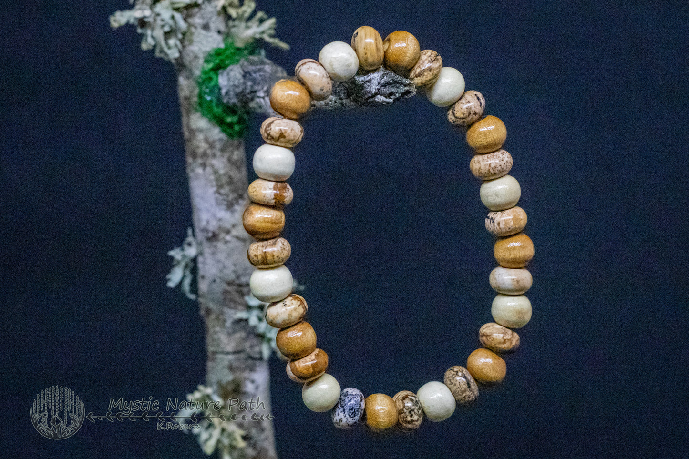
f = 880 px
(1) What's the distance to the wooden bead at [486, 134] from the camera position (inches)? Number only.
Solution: 7
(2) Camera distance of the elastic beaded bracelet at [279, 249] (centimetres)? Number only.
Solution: 17
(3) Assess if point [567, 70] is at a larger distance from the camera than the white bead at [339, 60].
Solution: yes
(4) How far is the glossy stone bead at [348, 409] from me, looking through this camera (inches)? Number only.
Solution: 7
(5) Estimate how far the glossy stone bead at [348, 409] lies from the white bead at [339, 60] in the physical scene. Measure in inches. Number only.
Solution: 3
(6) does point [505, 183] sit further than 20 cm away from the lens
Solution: no
